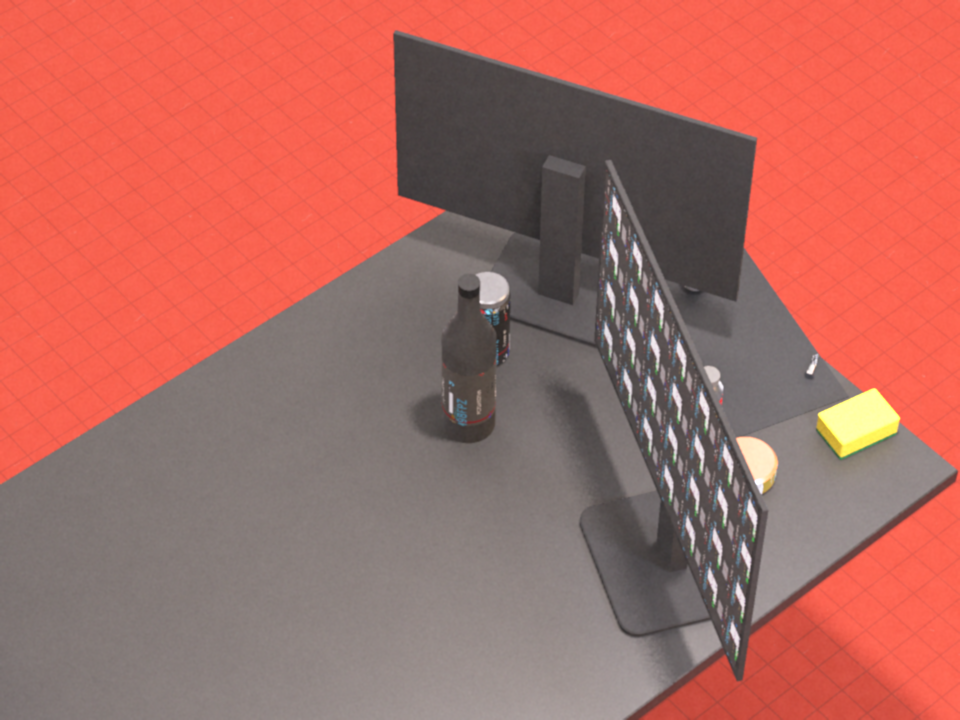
Q: Where along the depth axis is the spot at (x=427, y=211), counting from the camera?
[1] 1612 cm [2] 277 cm [3] 499 cm [4] 897 cm
A: 3
Q: Estimate the distance that separates the spot at (x=547, y=254) and the bottle at (x=468, y=368).
[1] 29 cm [2] 149 cm [3] 87 cm [4] 51 cm
A: 1
Q: Does the camera see the spot at (x=578, y=266) at a greater distance than the monitor at (x=687, y=455)?
[1] Yes [2] No
A: 1
Q: Quick one: the bottle at (x=468, y=368) or the spot at (x=346, y=212), which is farther out from the camera?
[1] the bottle at (x=468, y=368) [2] the spot at (x=346, y=212)
A: 2
Q: Is distance camera to the sponge at (x=857, y=424) smaller than 300 cm?
[1] No [2] Yes
A: 1
Q: camera distance: the spot at (x=97, y=132) less than the spot at (x=547, y=254)?
[1] No [2] Yes
A: 1
Q: At what distance from the camera does the spot at (x=244, y=431) appear?
[1] 371 cm [2] 623 cm
A: 1
Q: From where this photo was taken, how far away is the spot at (x=622, y=502)?
[1] 362 cm [2] 165 cm
A: 1
